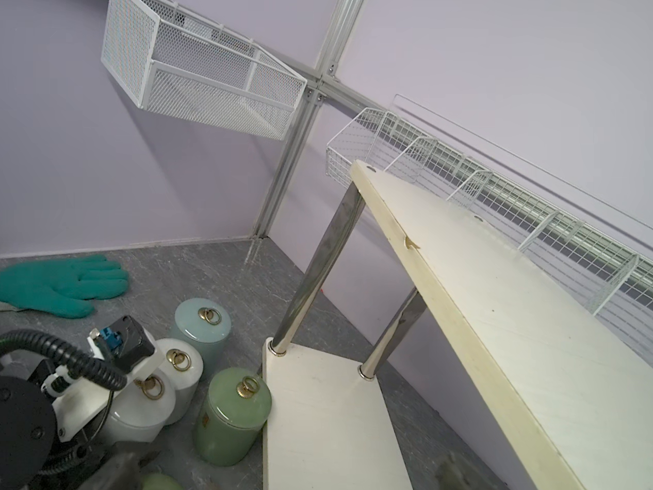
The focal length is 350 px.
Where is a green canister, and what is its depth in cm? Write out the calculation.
Location: (234, 413)
Edge pixels: (202, 406), (261, 428)
Apparent span = √((261 - 202)² + (428 - 406)²) = 63 px
Actual span ≈ 7.2 cm
Depth = focal length · actual span / apparent span = 350 · 7.2 / 63 = 40.0 cm
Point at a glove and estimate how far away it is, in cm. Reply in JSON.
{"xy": [51, 286], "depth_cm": 51.5}
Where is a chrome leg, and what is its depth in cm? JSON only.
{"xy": [351, 207], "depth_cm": 41.3}
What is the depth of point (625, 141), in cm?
47.0
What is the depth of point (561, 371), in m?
0.185
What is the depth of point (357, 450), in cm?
45.8
